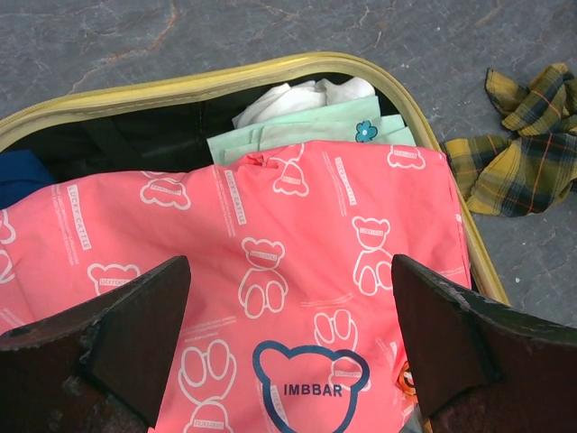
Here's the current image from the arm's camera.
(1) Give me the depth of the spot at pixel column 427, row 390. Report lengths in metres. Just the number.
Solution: 0.107
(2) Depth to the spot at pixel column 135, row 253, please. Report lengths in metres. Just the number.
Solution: 0.237
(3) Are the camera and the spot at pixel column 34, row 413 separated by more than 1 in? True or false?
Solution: True.
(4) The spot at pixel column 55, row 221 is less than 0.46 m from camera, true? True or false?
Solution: True.
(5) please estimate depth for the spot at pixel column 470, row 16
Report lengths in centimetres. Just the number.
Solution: 58.3
